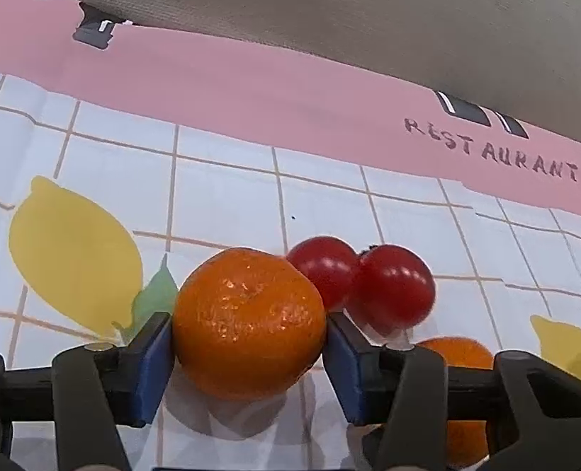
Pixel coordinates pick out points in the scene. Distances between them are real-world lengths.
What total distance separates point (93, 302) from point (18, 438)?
5.7cm

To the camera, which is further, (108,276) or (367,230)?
(367,230)

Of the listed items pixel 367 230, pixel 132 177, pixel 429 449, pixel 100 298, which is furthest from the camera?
pixel 367 230

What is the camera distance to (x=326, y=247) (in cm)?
19.5

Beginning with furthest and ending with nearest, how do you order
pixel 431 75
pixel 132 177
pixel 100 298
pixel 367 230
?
pixel 431 75 > pixel 367 230 > pixel 132 177 > pixel 100 298

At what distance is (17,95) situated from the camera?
21.1 cm

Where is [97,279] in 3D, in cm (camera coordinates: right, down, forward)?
(-6.7, 1.6, 17.7)

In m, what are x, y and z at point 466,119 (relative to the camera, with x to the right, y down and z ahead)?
(0.131, -0.084, 0.370)

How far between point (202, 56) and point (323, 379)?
19.6 cm

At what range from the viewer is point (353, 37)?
0.362m

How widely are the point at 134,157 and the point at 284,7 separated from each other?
18.3cm

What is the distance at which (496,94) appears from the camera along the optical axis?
16.05 inches

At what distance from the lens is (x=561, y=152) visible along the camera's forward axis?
399mm

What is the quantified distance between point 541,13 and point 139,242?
0.372 meters

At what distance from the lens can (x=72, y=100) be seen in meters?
0.227

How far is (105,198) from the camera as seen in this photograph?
203mm

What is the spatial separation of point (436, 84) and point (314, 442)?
309 millimetres

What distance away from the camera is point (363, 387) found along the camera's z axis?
107 mm

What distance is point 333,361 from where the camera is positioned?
136 millimetres

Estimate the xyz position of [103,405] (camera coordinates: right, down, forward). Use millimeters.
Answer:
(-30, 29, 81)

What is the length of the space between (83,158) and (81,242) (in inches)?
1.76

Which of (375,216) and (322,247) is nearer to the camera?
(322,247)

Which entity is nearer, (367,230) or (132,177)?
(132,177)
